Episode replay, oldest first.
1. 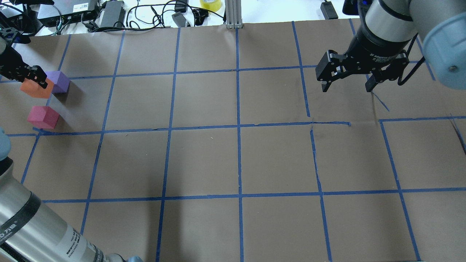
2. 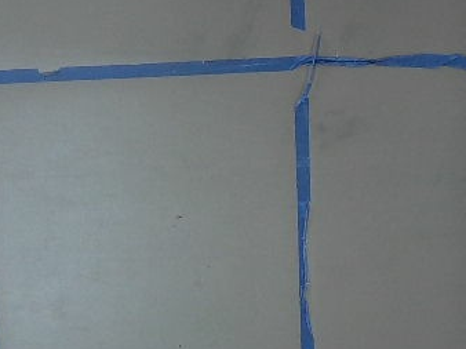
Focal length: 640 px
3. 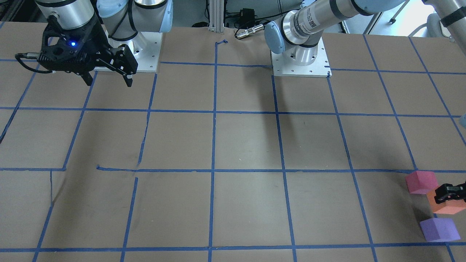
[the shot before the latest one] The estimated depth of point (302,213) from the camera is nineteen inches.
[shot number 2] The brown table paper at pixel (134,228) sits nineteen inches from the camera.
